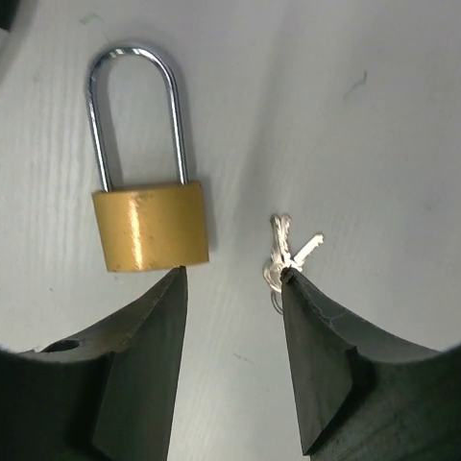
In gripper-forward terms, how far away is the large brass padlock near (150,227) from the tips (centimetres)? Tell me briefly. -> Roughly 4.4 centimetres.
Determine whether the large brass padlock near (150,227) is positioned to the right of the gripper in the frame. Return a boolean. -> False
